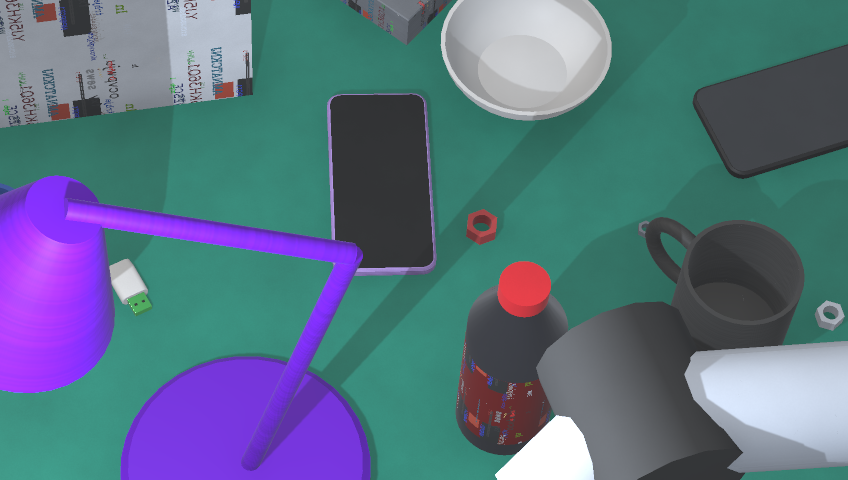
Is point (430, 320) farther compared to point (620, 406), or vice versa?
point (430, 320)

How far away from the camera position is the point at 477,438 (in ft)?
4.824

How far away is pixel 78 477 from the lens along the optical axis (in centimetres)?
145.6

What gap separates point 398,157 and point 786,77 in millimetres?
280

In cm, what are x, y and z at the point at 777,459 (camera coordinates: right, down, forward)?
(16.6, 10.3, 110.1)

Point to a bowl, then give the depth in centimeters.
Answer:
(526, 54), 163.5 centimeters

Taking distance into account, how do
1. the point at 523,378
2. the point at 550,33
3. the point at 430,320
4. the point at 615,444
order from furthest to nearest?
1. the point at 550,33
2. the point at 430,320
3. the point at 523,378
4. the point at 615,444

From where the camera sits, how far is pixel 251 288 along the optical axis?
1.532 metres

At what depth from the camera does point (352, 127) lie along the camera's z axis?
1591mm

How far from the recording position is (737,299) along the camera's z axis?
154.1 cm

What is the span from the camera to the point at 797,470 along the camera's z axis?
148.3cm

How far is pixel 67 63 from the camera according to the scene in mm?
1538

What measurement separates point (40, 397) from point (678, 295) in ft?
1.340

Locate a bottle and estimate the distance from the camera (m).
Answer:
(508,360), 1.378 m

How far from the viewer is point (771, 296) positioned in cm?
153.0

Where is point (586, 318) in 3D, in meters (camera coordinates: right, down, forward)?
(0.106, 0.051, 1.533)

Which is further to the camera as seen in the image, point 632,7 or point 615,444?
point 632,7

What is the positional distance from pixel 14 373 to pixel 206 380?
279mm

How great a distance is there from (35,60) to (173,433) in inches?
10.49
